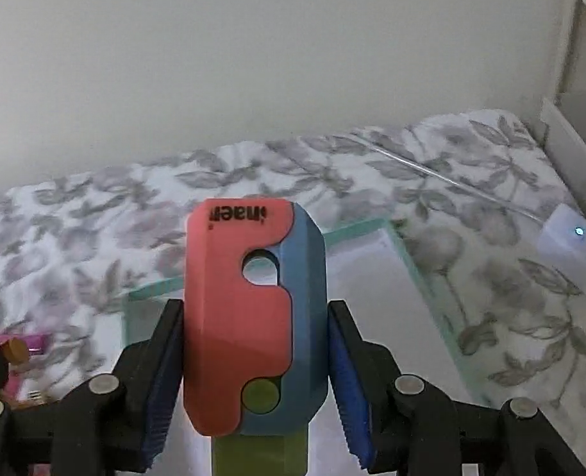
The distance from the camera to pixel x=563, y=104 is 17.8 in.
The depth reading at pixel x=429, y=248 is 13.2 in.
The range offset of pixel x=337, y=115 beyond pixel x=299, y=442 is 13.8 in.
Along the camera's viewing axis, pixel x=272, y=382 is 4.0 in out.
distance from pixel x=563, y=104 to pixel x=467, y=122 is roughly 7.5 in
